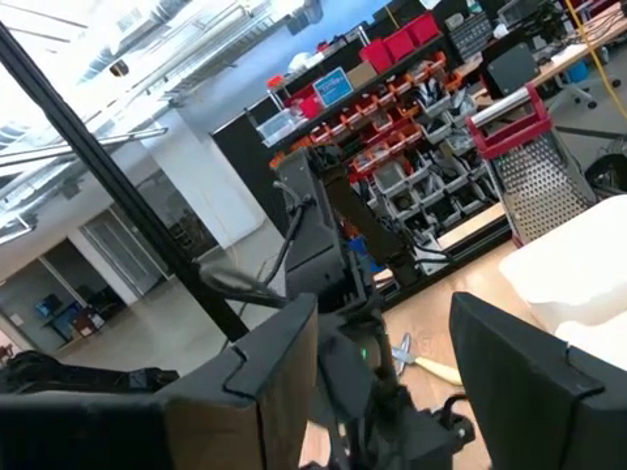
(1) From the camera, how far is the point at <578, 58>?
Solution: 213.3 cm
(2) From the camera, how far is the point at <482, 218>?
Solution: 91.5 cm
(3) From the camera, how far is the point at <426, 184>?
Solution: 246.6 cm
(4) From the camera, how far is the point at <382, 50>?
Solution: 221.8 cm
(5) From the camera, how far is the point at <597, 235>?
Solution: 53.3 cm
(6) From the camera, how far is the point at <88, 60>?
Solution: 396.7 cm
